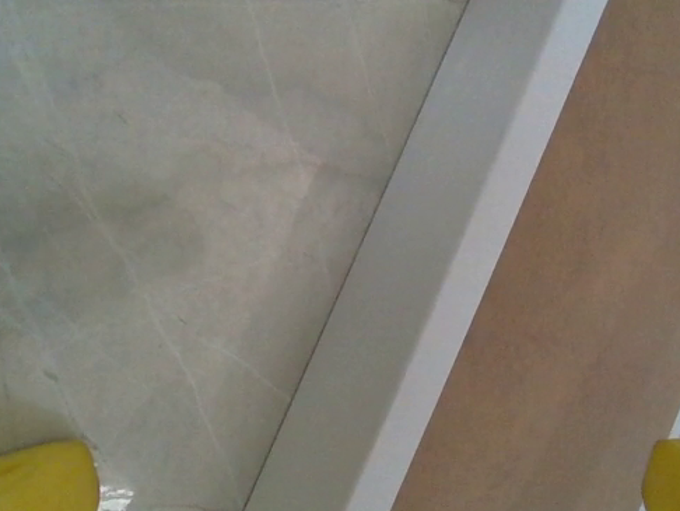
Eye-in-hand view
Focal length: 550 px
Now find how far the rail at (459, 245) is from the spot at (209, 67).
approximately 0.058 metres
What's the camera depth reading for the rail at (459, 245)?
approximately 0.112 metres
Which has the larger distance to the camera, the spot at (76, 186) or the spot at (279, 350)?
the spot at (279, 350)
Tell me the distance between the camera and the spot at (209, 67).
approximately 0.091 metres
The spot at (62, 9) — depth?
approximately 0.074 metres
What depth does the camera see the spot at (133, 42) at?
approximately 0.082 metres
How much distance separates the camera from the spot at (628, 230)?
approximately 0.212 metres
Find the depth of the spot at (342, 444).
approximately 0.115 metres
